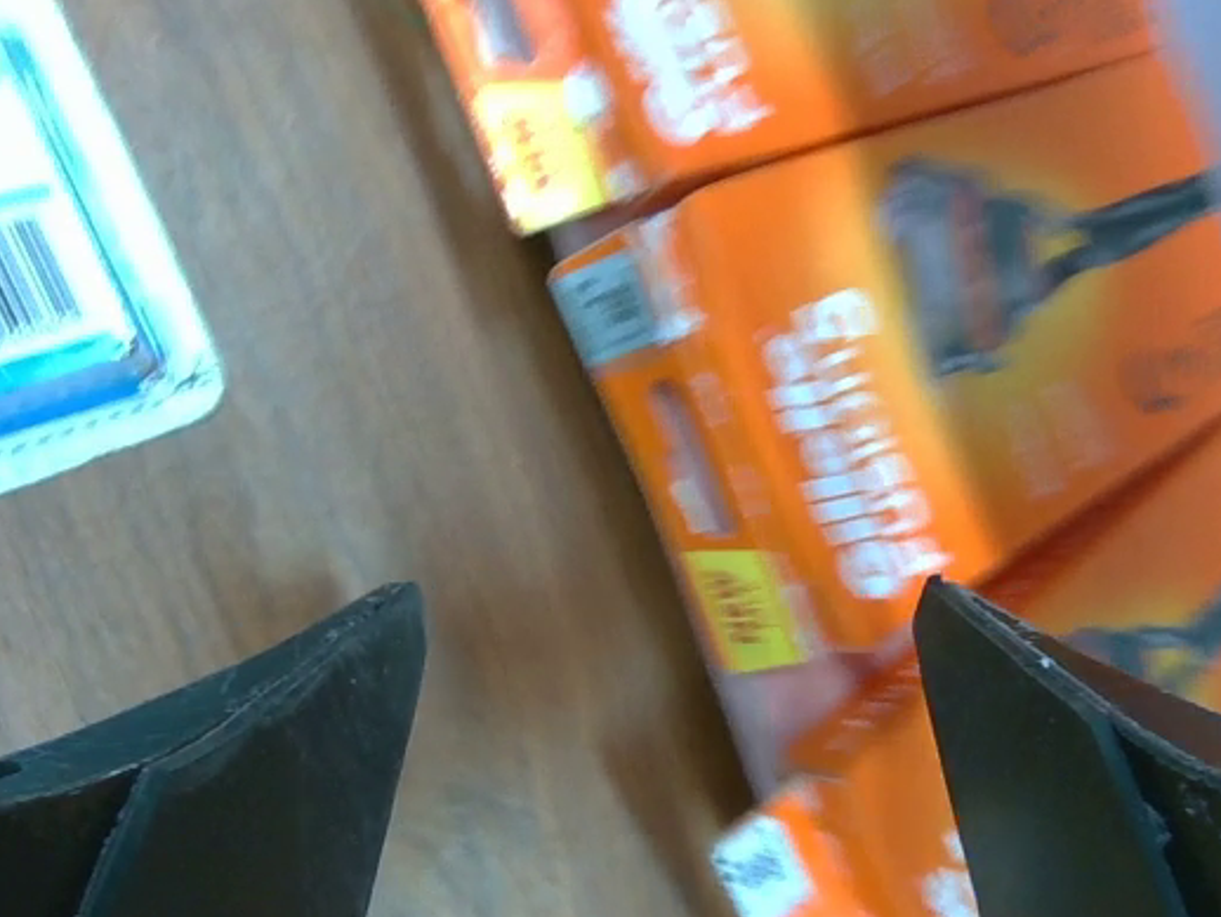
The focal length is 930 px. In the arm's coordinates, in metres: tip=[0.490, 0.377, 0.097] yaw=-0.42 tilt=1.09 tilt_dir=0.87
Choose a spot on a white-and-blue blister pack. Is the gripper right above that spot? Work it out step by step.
White-and-blue blister pack: at (57, 345)
Going straight down, the gripper lands at: (516, 608)
Gap right in the picture ≈ -0.091 m
Gap up in the picture ≈ 0.044 m
Picture right, in the arm's axes = (cos(yaw), sin(yaw)) = (cos(-0.42), sin(-0.42)) = (0.913, -0.408)
Picture up, in the arm's axes = (-sin(yaw), cos(yaw)) = (0.408, 0.913)
Move = gap right * picture right + gap up * picture up = -0.091 * (0.913, -0.408) + 0.044 * (0.408, 0.913) = (-0.065, 0.077) m
New position = tip + move = (0.490, 0.377) + (-0.065, 0.077) = (0.425, 0.454) m
Distance to move = sqrt((-0.065)^2 + 0.077^2) = 0.101 m
Lined up (within 0.02 m)? 0.101 >= 0.02, so no
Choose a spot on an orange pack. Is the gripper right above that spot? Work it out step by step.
Orange pack: at (635, 53)
Going straight down, the gripper lands at: (516, 608)
Gap right in the picture ≈ 0.003 m
Gap up in the picture ≈ 0.109 m
Picture right, in the arm's axes = (cos(yaw), sin(yaw)) = (cos(-0.42), sin(-0.42)) = (0.913, -0.408)
Picture up, in the arm's axes = (-sin(yaw), cos(yaw)) = (0.408, 0.913)
Move = gap right * picture right + gap up * picture up = 0.003 * (0.913, -0.408) + 0.109 * (0.408, 0.913) = (0.047, 0.098) m
New position = tip + move = (0.490, 0.377) + (0.047, 0.098) = (0.537, 0.475) m
Distance to move = sqrt(0.047^2 + 0.098^2) = 0.109 m
Lined up (within 0.02 m)? 0.109 >= 0.02, so no
